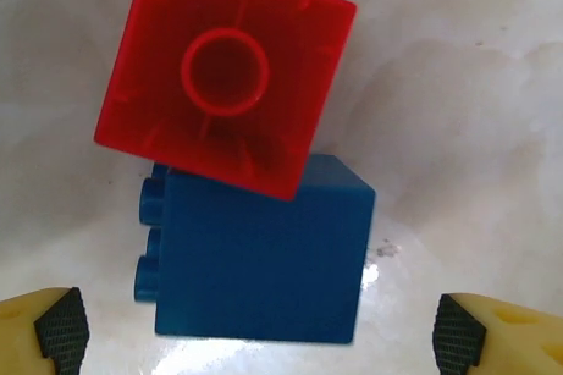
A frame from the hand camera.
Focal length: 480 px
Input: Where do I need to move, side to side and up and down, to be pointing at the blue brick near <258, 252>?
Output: The gripper is lined up with the blue brick near <258, 252> once it moves 0.1 centimetres to the left and 1.5 centimetres up.
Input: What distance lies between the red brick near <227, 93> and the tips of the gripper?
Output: The red brick near <227, 93> sits 4.6 centimetres from the gripper's fingertips.
